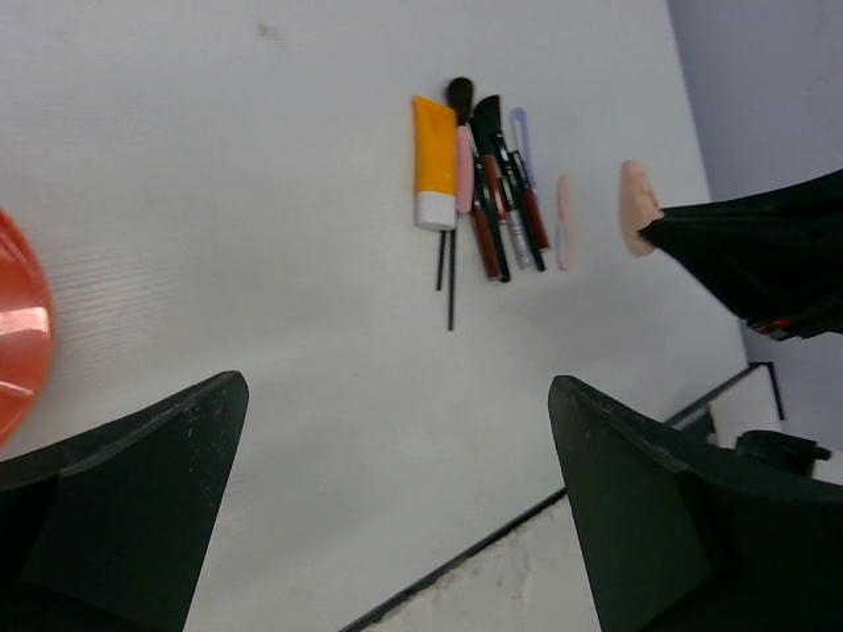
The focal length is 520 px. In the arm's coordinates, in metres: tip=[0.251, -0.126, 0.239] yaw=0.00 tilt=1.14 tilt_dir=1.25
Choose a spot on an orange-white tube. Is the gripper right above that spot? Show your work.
Orange-white tube: pixel (435, 117)
Where the gripper would land: (211, 393)
Error right in the image: about 0.165 m
Error up in the image: about 0.239 m
Image right, in the arm's axes = (cos(yaw), sin(yaw)) = (cos(0.00), sin(0.00)) = (1.000, 0.000)
Image up, in the arm's axes = (-sin(yaw), cos(yaw)) = (0.000, 1.000)
Move = error right * image right + error up * image up = 0.165 * (1.000, 0.000) + 0.239 * (0.000, 1.000) = (0.165, 0.239) m
Target = tip + move = (0.251, -0.126) + (0.165, 0.239) = (0.416, 0.113) m
Distance to move = sqrt(0.165^2 + 0.239^2) = 0.290 m
Lined up (within 0.02 m)? 0.290 >= 0.02, so no
